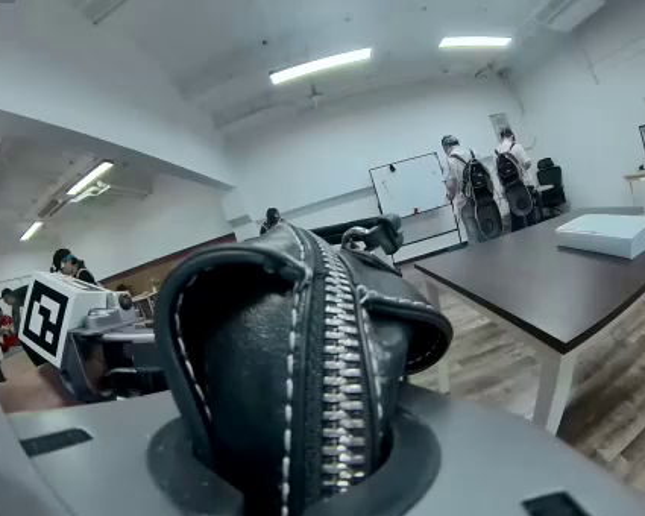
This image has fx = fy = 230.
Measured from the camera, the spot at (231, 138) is 372.0cm away.
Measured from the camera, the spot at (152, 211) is 388.7cm away.
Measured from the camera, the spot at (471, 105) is 348.3cm away.
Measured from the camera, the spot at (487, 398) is 96.1cm away.
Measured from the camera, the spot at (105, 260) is 398.3cm away.
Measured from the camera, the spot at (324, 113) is 364.3cm away.
